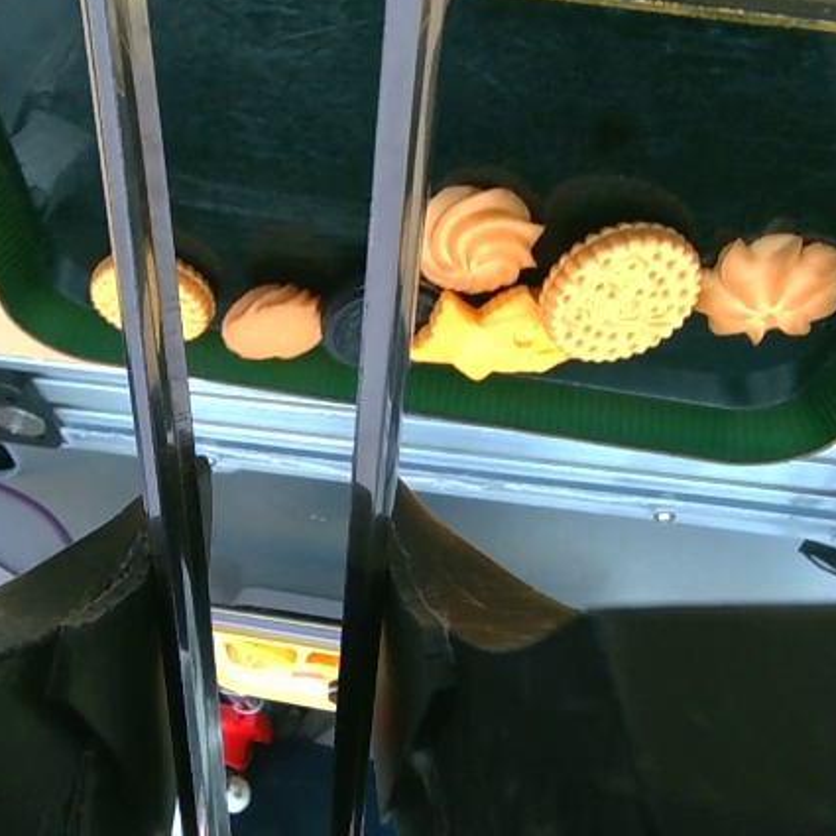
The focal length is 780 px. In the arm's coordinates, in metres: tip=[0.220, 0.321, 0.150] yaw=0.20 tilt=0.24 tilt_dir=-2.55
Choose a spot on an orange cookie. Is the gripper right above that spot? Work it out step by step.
Orange cookie: pixel (622, 290)
Going straight down, the gripper lands at: (381, 101)
Gap right in the image ~ 0.079 m
Gap up in the image ~ -0.046 m
Image right, in the arm's axes = (cos(yaw), sin(yaw)) = (cos(0.20), sin(0.20)) = (0.980, 0.199)
Image up, in the arm's axes = (-sin(yaw), cos(yaw)) = (-0.199, 0.980)
Move = gap right * image right + gap up * image up = 0.079 * (0.980, 0.199) + (-0.046) * (-0.199, 0.980) = (0.087, -0.029) m
Target = tip + move = (0.220, 0.321) + (0.087, -0.029) = (0.307, 0.292) m
Distance to move = sqrt(0.087**2 + (-0.029)**2) = 0.092 m
Lined up (within 0.02 m)? 0.092 >= 0.02, so no
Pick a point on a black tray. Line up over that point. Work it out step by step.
Black tray: pixel (766, 119)
Going straight down, the gripper lands at: (381, 101)
Gap right in the image ~ 0.098 m
Gap up in the image ~ 0.008 m (measured parallel to the ground, though from here the point appears below the landing spot)
Image right, in the arm's axes = (cos(yaw), sin(yaw)) = (cos(0.20), sin(0.20)) = (0.980, 0.199)
Image up, in the arm's axes = (-sin(yaw), cos(yaw)) = (-0.199, 0.980)
Move = gap right * image right + gap up * image up = 0.098 * (0.980, 0.199) + 0.008 * (-0.199, 0.980) = (0.094, 0.027) m
Target = tip + move = (0.220, 0.321) + (0.094, 0.027) = (0.314, 0.348) m
Distance to move = sqrt(0.094**2 + 0.027**2) = 0.098 m
Lined up before moving (within 0.02 m)? 0.098 >= 0.02, so no
